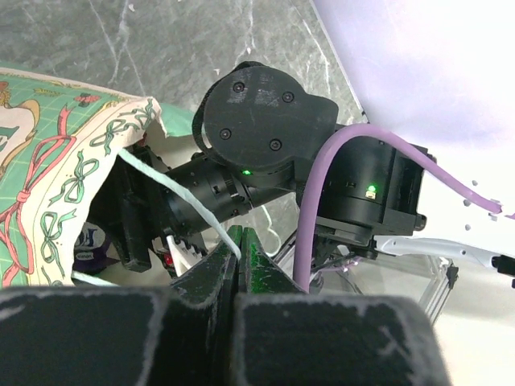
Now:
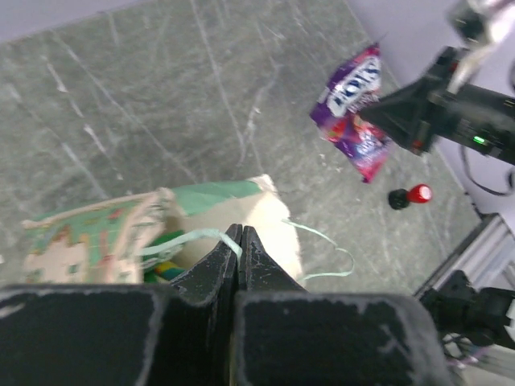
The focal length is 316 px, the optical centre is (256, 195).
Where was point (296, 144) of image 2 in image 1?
[185, 55]
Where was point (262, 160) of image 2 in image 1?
[142, 75]
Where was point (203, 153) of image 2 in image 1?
[58, 65]
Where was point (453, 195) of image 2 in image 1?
[351, 115]
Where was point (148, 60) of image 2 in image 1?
out of view
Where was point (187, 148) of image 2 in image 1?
[32, 56]
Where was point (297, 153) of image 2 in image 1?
[186, 66]
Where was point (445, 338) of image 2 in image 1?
[334, 250]
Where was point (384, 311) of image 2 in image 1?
on the gripper
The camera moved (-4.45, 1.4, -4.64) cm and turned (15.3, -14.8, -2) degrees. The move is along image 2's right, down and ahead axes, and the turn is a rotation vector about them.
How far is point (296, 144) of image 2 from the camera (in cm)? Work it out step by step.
Match in image 1: (185, 55)
Lens distortion: small
With the camera's turn undone = (185, 55) rotated by (-15.3, 14.8, 2) degrees = (273, 149)
Disparity in x = 273 - 296 = -23 px
Pixels from centre = 273 - 256 = 17 px
Depth = (focal length * move right - pixels from centre * move ahead) / disparity = (316 * (-4.45) - 17 * (-4.64)) / (-23) = (-1406.2 - (-78.88)) / (-23) = -1327.32 / (-23) = 57.7 cm
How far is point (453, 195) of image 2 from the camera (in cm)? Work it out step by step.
Match in image 1: (351, 115)
Lens distortion: small
With the camera's turn undone = (351, 115) rotated by (-15.3, 14.8, 2) degrees = (447, 202)
Disparity in y = 202 - 195 = 7 px, too small to triangulate
Estimated depth ≈ 68.8 cm
